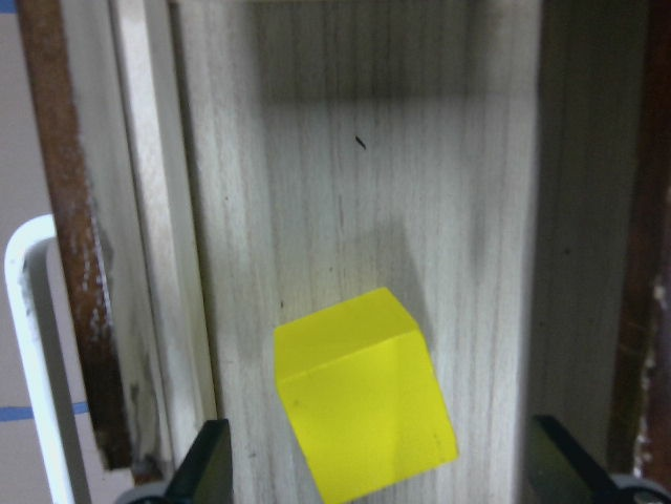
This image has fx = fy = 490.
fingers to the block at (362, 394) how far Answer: 15 mm
